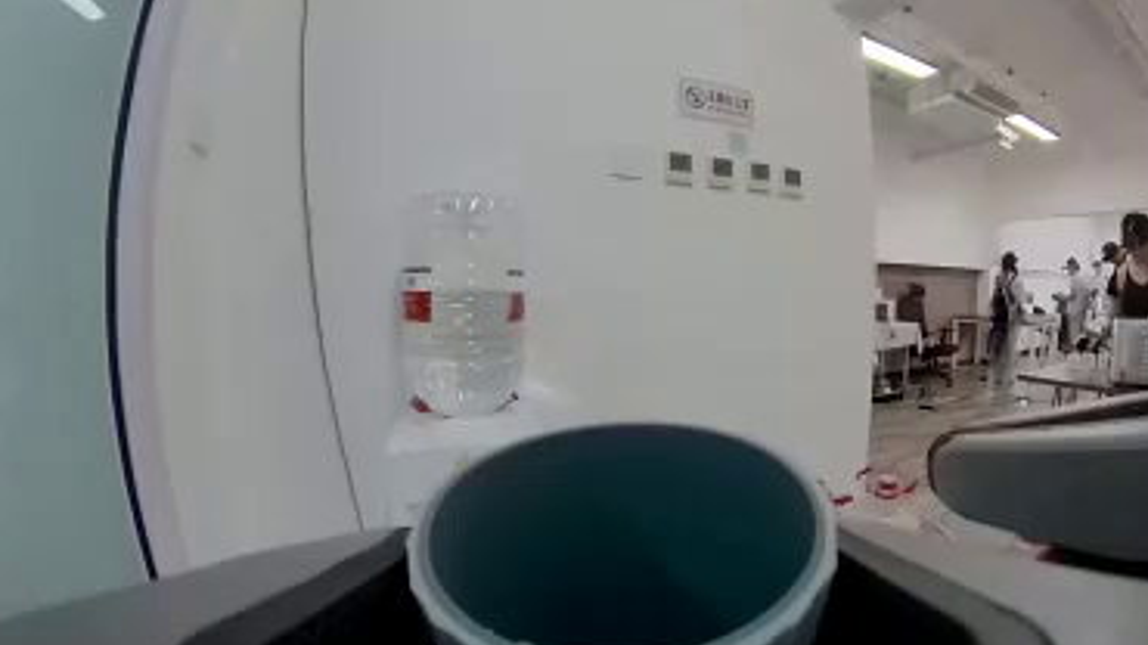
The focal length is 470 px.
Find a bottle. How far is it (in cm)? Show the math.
Position in the image: (463, 280)
Opposite edges: (462, 193), (462, 413)
Size in pixels = 413 - 193 = 220 px
Physical size ~ 43.4 cm
Depth = focal length * physical size / size in pixels = 470 * 43.4 / 220 = 92.7 cm
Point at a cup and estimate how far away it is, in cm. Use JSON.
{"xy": [622, 587], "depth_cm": 10.2}
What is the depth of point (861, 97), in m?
1.58
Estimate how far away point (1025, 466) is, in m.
0.10
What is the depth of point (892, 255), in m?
4.78
